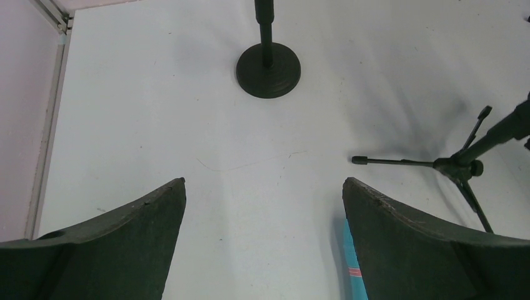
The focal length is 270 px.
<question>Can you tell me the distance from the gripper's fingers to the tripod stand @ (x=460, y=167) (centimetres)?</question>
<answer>The gap from the gripper tips to the tripod stand @ (x=460, y=167) is around 29.1 cm.</answer>
